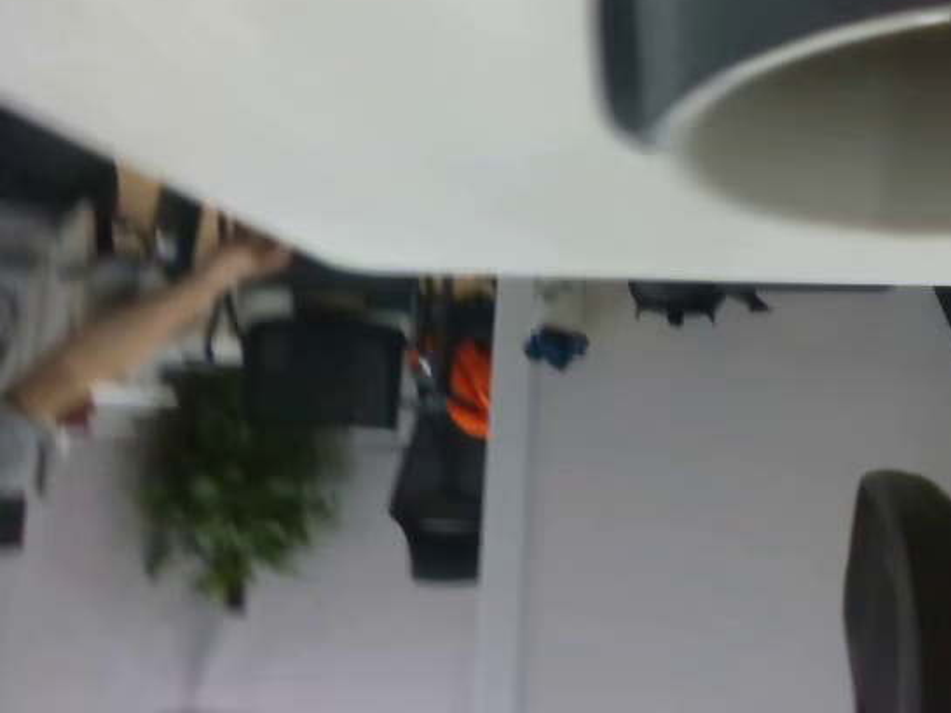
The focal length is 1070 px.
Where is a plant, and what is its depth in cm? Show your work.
Pixel: (238, 494)
Opposite edges: (154, 458), (323, 524)
Size in the image = sqrt((323 - 154)**2 + (524 - 458)**2) = 181 px
True size ~ 64.2 cm
Depth = focal length * true size / size in the image = 1070 * 64.2 / 181 = 379.5 cm
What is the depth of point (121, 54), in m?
0.362
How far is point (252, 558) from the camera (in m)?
3.810
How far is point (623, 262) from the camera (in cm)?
63.2
